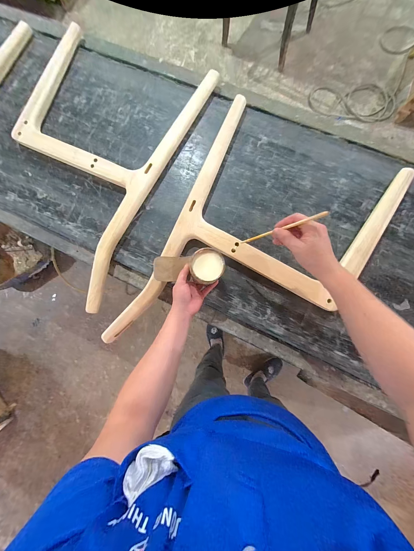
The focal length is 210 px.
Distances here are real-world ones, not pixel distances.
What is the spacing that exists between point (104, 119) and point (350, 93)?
1.53 metres

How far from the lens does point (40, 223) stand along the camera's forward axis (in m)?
0.63

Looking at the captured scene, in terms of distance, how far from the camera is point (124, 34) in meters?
1.45

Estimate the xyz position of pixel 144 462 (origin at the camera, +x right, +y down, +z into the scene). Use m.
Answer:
(-0.061, 0.183, 0.207)

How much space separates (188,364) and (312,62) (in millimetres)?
2040

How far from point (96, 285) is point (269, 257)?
0.46m

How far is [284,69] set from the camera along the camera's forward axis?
1347 mm

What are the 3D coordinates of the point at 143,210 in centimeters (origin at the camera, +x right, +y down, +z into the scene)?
(-18.7, -19.2, 61.8)

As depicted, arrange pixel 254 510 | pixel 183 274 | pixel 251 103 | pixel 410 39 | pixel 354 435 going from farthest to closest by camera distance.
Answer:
pixel 410 39 > pixel 354 435 > pixel 251 103 > pixel 183 274 > pixel 254 510

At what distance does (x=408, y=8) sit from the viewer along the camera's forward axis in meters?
1.36

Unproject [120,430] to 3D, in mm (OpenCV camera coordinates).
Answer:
(-127, 228, 312)

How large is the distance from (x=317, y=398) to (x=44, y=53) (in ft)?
6.14

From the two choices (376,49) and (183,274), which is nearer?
(183,274)

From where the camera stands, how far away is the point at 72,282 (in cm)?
132.8

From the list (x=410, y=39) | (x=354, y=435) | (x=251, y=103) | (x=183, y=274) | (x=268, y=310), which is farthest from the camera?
(x=410, y=39)

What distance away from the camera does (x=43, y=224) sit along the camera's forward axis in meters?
0.63

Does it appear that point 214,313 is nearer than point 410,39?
Yes

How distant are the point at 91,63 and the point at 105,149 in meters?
0.30

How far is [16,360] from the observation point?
1.29m

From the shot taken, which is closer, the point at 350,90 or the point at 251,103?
the point at 251,103

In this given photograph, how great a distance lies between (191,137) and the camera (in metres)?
0.63

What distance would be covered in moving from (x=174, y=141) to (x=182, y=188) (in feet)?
0.47

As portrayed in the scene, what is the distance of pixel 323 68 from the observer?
1.34 metres
